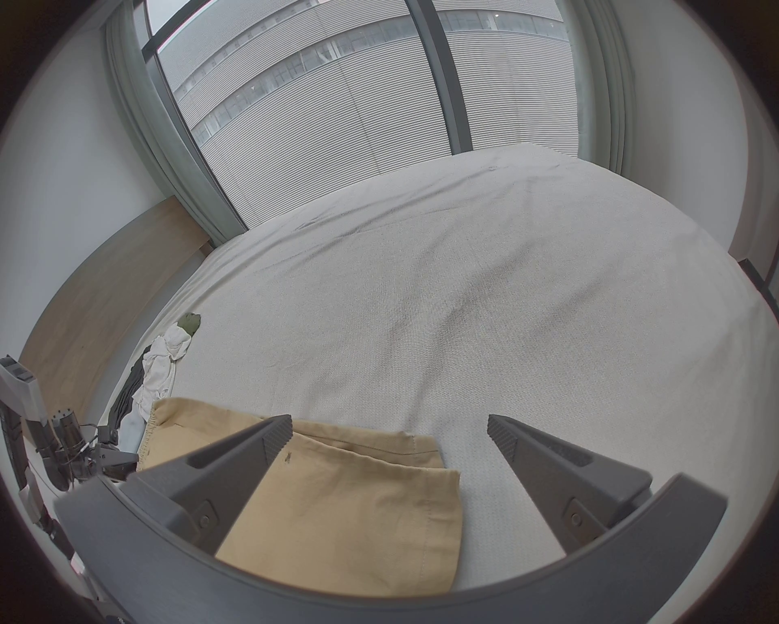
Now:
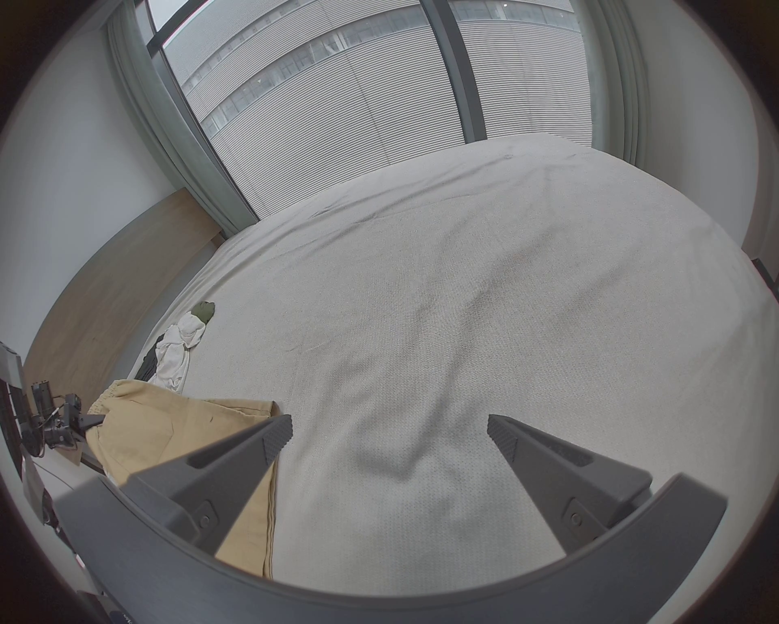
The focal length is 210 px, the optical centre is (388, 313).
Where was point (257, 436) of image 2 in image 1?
on the gripper
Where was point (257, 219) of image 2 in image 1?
[245, 229]
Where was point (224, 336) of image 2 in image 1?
[209, 349]
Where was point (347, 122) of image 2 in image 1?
[335, 133]
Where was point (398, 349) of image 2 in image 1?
[372, 367]
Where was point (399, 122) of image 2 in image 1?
[386, 133]
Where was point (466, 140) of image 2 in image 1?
[453, 151]
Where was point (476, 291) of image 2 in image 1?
[449, 309]
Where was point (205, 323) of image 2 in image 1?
[190, 335]
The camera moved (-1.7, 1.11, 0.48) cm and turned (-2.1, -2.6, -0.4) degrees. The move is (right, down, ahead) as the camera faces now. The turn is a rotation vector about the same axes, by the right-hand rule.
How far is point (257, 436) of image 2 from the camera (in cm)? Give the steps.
Match in image 1: it moves with the camera, so can't triangulate
Depth ≈ 6.3 cm
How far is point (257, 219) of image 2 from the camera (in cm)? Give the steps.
Match in image 1: (245, 229)
Lens distortion: too large to triangulate
Depth ≈ 115.1 cm
